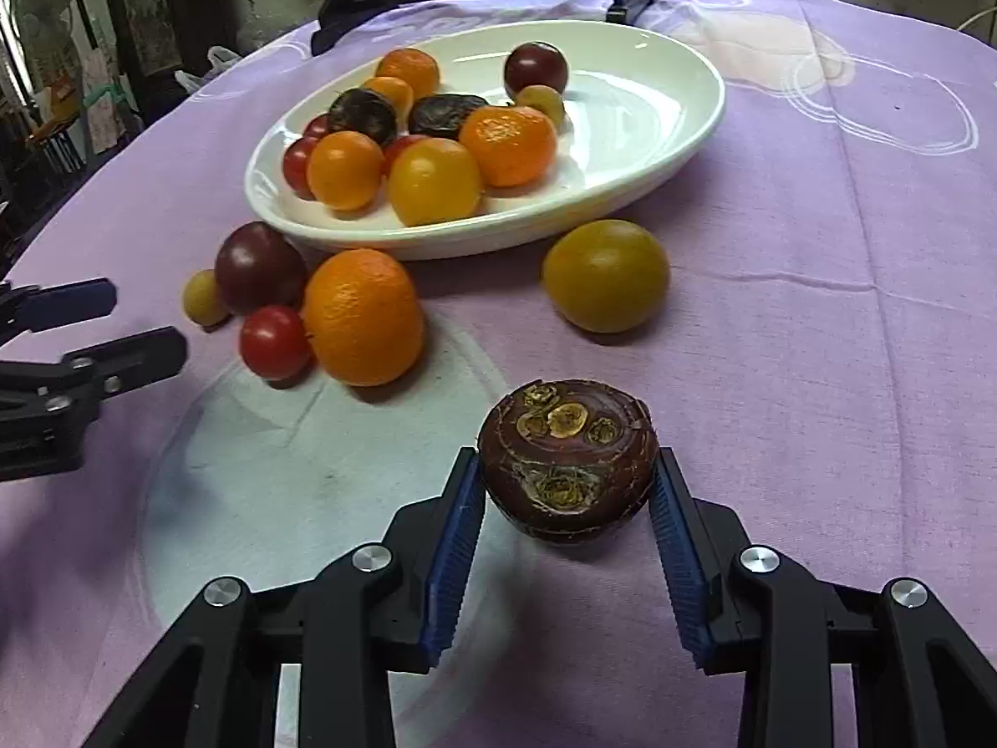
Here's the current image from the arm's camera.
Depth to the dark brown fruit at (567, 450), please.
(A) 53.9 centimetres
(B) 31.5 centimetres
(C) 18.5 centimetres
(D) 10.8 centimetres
(D) 10.8 centimetres
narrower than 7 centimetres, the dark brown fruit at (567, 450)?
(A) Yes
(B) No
(A) Yes
